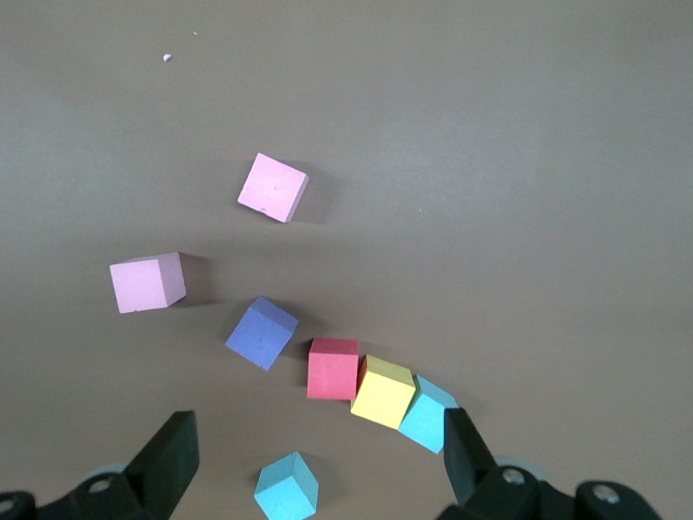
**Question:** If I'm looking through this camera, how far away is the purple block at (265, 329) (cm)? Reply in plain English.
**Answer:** Seen from the camera, the purple block at (265, 329) lies at a depth of 50.5 centimetres.

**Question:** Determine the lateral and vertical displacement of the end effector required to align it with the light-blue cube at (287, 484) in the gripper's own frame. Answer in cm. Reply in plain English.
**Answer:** The alignment correction needed for the light-blue cube at (287, 484) in the gripper frame is 6.5 centimetres left and 26.8 centimetres down.

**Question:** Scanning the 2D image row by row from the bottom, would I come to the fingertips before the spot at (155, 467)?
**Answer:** No.

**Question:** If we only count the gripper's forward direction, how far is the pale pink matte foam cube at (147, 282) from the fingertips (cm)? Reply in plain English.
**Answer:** In the gripper's forward direction, the gap from the tips to the pale pink matte foam cube at (147, 282) measures 33.5 centimetres.

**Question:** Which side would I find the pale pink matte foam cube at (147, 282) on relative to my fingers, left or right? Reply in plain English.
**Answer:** The pale pink matte foam cube at (147, 282) is positioned to the gripper's left.

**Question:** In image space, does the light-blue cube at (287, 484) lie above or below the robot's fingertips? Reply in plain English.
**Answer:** In the image, the light-blue cube at (287, 484) is below the robot's fingertips.

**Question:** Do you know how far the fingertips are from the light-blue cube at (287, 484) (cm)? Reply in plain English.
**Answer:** The separation between the fingertips and the light-blue cube at (287, 484) measures 44.0 centimetres.

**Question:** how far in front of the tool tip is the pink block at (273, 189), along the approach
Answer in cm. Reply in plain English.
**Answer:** Moving straight along its axis, the tool tip reaches the level of the pink block at (273, 189) after 33.1 centimetres.

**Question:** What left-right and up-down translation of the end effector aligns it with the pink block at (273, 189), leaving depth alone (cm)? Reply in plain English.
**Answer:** Lining the jaws up with the pink block at (273, 189) requires a translation of 7.3 centimetres left and 10.5 centimetres up.

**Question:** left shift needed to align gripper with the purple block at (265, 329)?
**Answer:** yes

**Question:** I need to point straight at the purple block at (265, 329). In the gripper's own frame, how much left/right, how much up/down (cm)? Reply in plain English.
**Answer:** The in-plane displacement from the gripper axis to the purple block at (265, 329) amounts to 8.6 centimetres left and 6.2 centimetres down.

